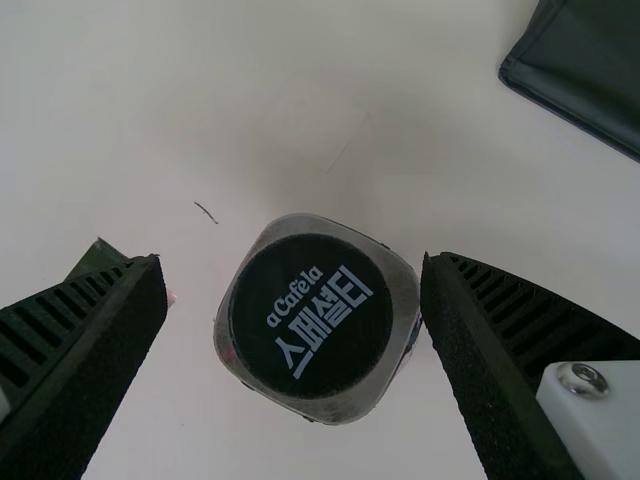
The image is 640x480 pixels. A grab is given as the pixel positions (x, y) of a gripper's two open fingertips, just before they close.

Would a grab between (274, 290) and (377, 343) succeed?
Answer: No

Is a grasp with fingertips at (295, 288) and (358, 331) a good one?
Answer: No

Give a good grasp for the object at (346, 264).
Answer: [[221, 264], [435, 370]]

